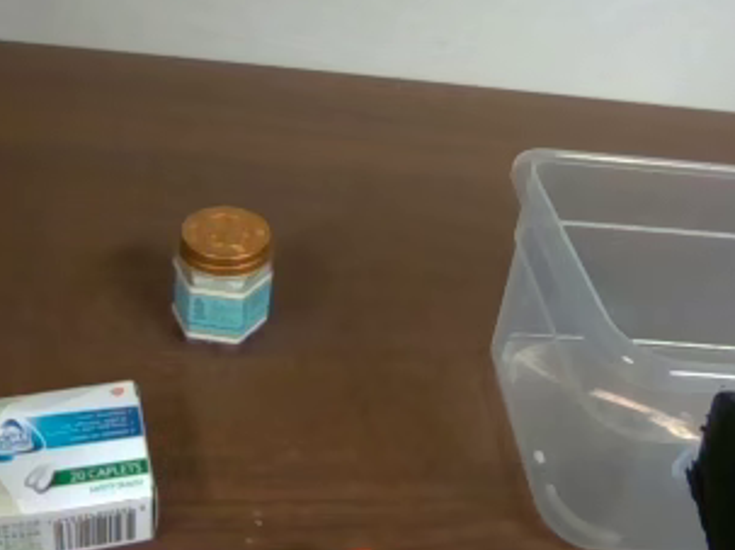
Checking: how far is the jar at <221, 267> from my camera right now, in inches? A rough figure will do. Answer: 13
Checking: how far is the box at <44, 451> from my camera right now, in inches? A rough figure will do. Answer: 10
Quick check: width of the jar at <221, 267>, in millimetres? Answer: 41
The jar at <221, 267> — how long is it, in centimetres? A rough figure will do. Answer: 6
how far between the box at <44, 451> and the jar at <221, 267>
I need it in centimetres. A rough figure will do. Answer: 10
